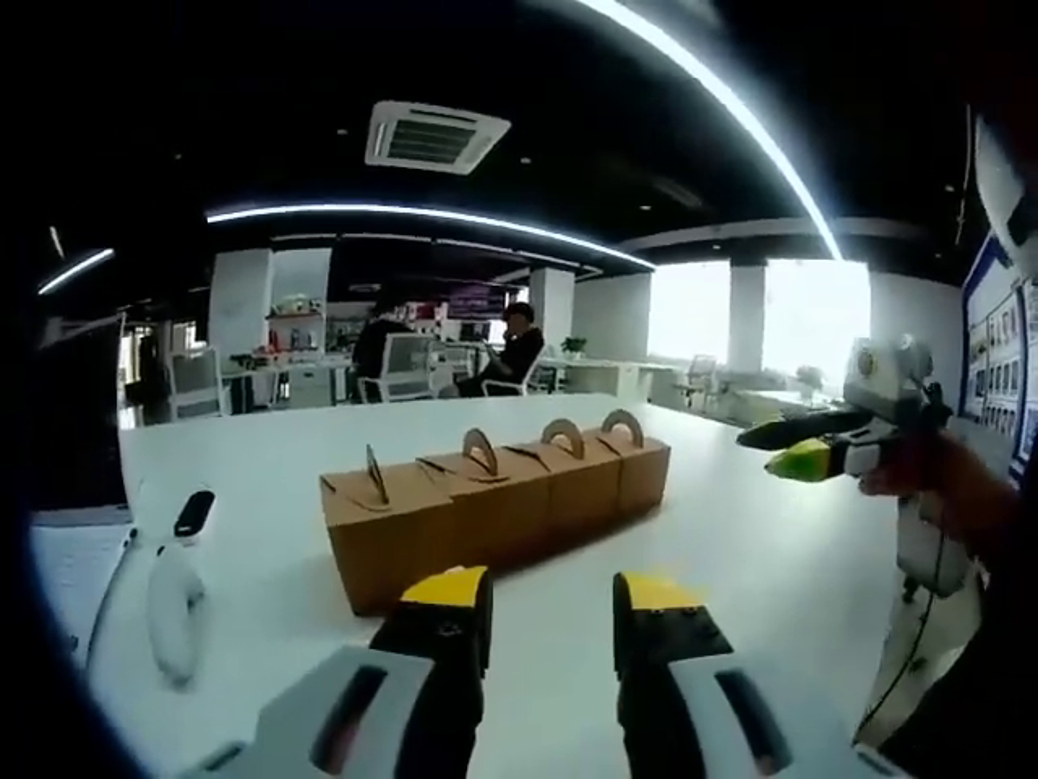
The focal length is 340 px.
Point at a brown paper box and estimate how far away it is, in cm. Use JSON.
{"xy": [643, 455], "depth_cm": 39.2}
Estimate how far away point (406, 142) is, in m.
1.658
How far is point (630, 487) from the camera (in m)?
0.390
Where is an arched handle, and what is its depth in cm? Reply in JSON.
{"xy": [560, 429], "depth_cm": 37.9}
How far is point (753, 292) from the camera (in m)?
3.737
